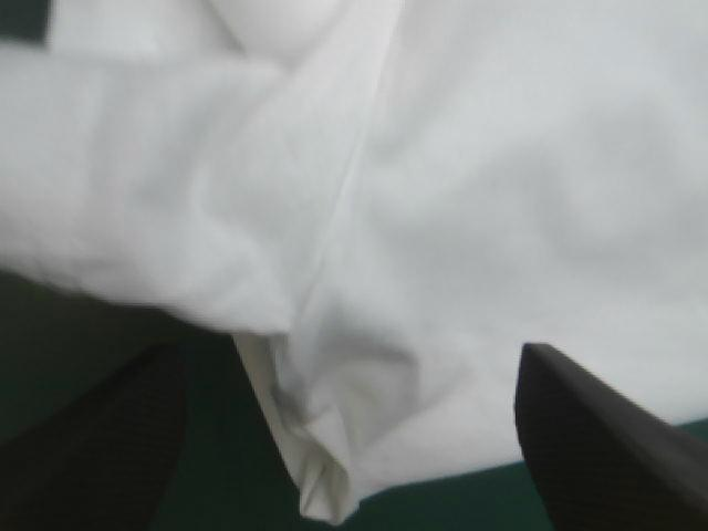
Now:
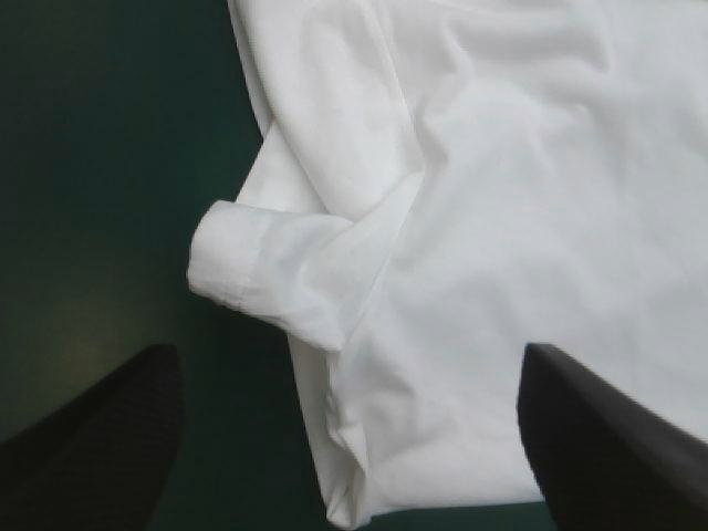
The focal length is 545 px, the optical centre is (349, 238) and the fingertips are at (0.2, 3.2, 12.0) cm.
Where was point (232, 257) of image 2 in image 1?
[30, 197]
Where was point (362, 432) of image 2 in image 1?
[338, 416]
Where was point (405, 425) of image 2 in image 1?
[400, 398]
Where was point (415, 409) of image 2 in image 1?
[415, 372]
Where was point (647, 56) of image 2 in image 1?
out of view
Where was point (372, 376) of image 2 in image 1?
[346, 346]
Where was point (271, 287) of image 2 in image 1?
[129, 249]
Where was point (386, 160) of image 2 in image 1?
out of view
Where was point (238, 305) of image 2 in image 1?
[78, 290]
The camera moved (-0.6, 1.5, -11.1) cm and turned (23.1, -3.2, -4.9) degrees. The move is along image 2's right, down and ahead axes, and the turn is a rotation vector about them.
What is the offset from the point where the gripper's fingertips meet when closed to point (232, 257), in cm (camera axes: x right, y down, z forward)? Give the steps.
Same point in image 1: (30, 197)
Lens distortion: small
Corrected for the turn = (30, 197) rotated by (-23.1, 3.2, 4.9) degrees = (53, 394)
Parallax in x = 53 - 232 = -179 px
Pixels from centre = 53 - 349 = -296 px
Depth = (focal length · move right - pixels from centre · move ahead) / parallax = (545 · (-0.6) - (-296) · (-11.1)) / (-179) = (-327 - 3285.6) / (-179) = -3612.6 / (-179) = 20.2 cm
Right of the camera = (x - centre x) · depth / focal length = (232 - 349) · 20.2 / 545 = -4.3 cm
Down from the camera = (y - centre y) · depth / focal length = (257 - 238) · 20.2 / 545 = 0.7 cm
From the fingertips = (right, down, depth) - fingertips = (-4.3, 0.7, 20.2) - (0.2, 3.2, 12.0) = (-4.5, -2.5, 8.2) cm
Between the fingers? no
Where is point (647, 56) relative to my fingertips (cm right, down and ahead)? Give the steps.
Same point in image 1: out of view, so can't triangulate
Estimated depth ≈ 27.2 cm
Right of the camera ≈ 14.7 cm
Down from the camera ≈ -8.9 cm
From the fingertips = (right, down, depth) - fingertips = (14.7, -8.9, 27.2) - (0.2, 3.2, 12.0) = (14.5, -12.1, 15.2) cm
Between the fingers? no
